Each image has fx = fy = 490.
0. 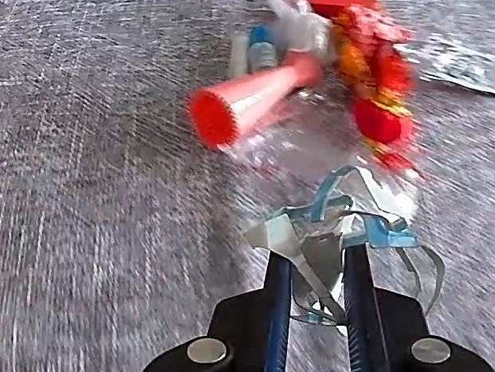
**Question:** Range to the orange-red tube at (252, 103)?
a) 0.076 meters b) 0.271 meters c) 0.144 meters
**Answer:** b

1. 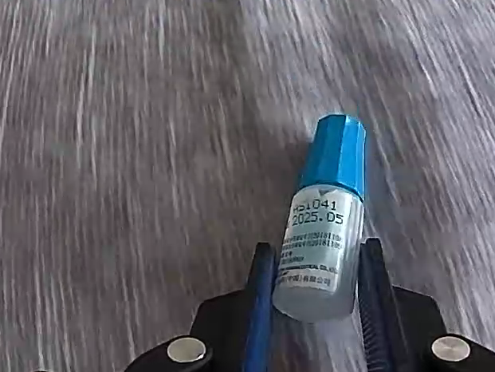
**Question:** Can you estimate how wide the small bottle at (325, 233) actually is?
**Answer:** 0.019 meters

